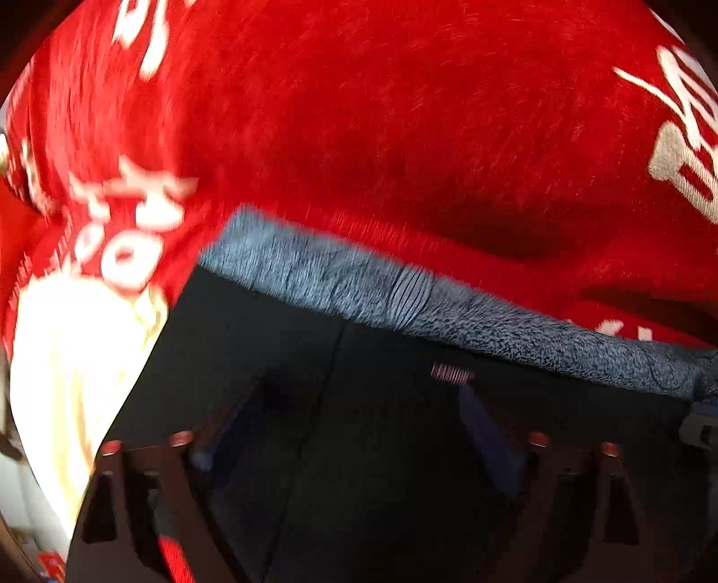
* **distance the point at (259, 81) to the point at (375, 393) (metres):** 0.18
* **estimated depth of the point at (340, 506) (metres):** 0.12
* **farther object (the point at (259, 81) | the point at (194, 373)):** point at (194, 373)
* **real distance the point at (340, 181) to the point at (471, 110) (metres):** 0.09
* **lens-to-point at (471, 110) distance (metres):** 0.09
* **distance camera to the point at (375, 393) (metres):** 0.15
* **the point at (341, 289) depth value (metres):** 0.15
